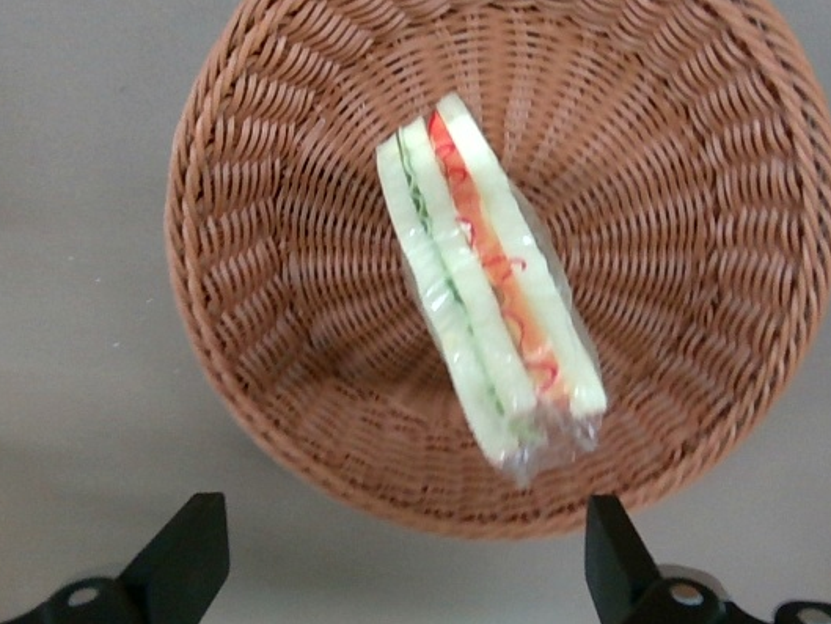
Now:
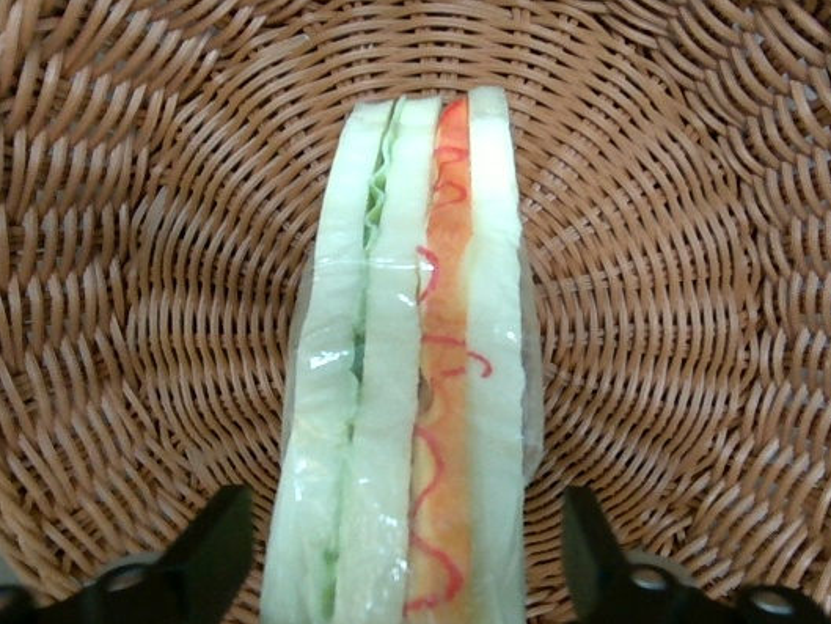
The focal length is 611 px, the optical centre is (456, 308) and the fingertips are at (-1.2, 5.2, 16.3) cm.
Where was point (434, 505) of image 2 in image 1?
[528, 344]
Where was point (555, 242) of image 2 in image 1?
[536, 162]
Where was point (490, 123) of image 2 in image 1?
[459, 120]
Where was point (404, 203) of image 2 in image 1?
[435, 195]
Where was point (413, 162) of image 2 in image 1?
[428, 167]
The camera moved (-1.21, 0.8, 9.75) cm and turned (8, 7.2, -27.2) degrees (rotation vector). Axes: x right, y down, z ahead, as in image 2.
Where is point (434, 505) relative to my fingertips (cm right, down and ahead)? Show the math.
Same point in image 1: (528, 344)
Lens distortion: small
Corrected for the turn = (528, 344) rotated by (-8, -7.2, 27.2) degrees = (409, 439)
Parallax in y = 439 − 505 = -66 px
Pixels from centre = 439 − 308 = 131 px
Depth = (focal length × move down − pixels from centre × move ahead) / parallax = (611 × 0.8 − 131 × 9.75) / (-66) = (488.8 − 1277.25) / (-66) = -788.45 / (-66) = 11.9 cm
Right of the camera = (x − centre x) × depth / focal length = (434 − 456) × 11.9 / 611 = -0.4 cm
Down from the camera = (y − centre y) × depth / focal length = (505 − 308) × 11.9 / 611 = 3.8 cm
From the fingertips = (right, down, depth) − fingertips = (-0.4, 3.8, 11.9) − (-1.2, 5.2, 16.3) = (0.8, -1.4, -4.4) cm
Is that point where the fingertips would close? no
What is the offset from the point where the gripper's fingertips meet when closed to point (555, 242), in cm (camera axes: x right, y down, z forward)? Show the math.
Same point in image 1: (536, 162)
Lens distortion: small
Corrected for the turn = (536, 162) rotated by (-8, -7.2, 27.2) degrees = (497, 281)
Parallax in x = 497 − 555 = -58 px
Pixels from centre = 497 − 456 = 41 px
Depth = (focal length × move right − pixels from centre × move ahead) / parallax = (611 × (-1.21) − 41 × 9.75) / (-58) = (-739.31 − 399.75) / (-58) = -1139.06 / (-58) = 19.6 cm
Right of the camera = (x − centre x) × depth / focal length = (555 − 456) × 19.6 / 611 = 3.2 cm
Down from the camera = (y − centre y) × depth / focal length = (242 − 308) × 19.6 / 611 = -2.1 cm
From the fingertips = (right, down, depth) − fingertips = (3.2, -2.1, 19.6) − (-1.2, 5.2, 16.3) = (4.4, -7.3, 3.3) cm
Is that point where the fingertips would close? no
